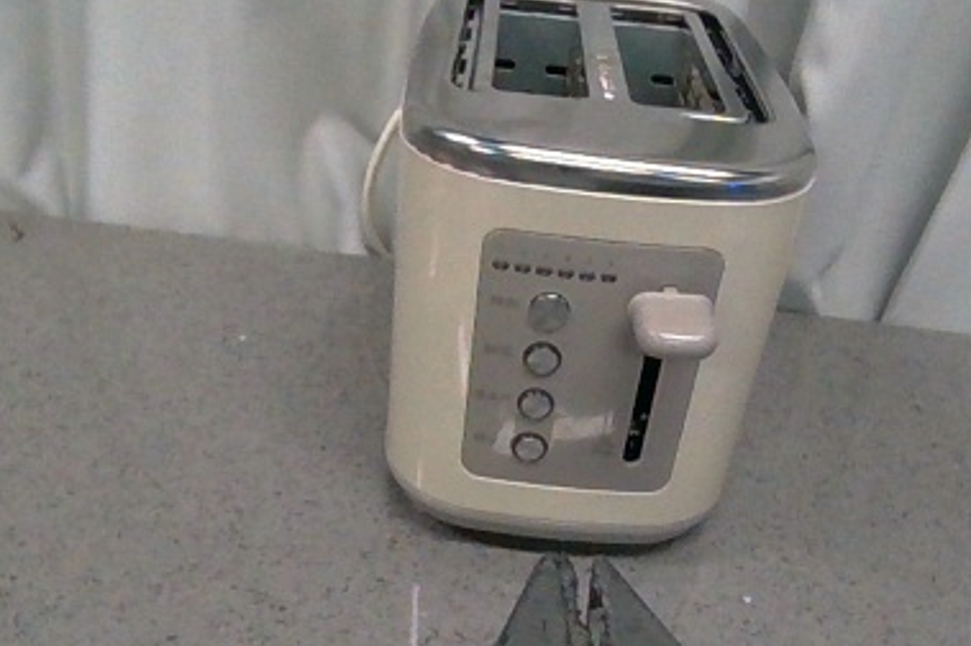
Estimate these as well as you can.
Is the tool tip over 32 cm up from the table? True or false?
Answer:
False.
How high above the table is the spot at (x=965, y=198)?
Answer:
It's 9.5 cm up.
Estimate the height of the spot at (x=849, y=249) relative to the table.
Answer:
Its height is 4.8 cm.
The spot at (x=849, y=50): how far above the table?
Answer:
Its height is 17.2 cm.
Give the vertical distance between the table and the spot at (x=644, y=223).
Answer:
Its height is 16.1 cm.
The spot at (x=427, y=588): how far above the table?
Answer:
It's 0.0 cm up.
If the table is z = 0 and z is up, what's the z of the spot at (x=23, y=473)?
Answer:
It's 0.0 cm up.
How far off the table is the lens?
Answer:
The camera is at 30.1 cm.
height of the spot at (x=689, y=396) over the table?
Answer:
Its height is 9.3 cm.
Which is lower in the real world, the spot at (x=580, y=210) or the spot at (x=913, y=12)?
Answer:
It's the spot at (x=580, y=210).
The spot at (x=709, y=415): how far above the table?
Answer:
Its height is 8.2 cm.
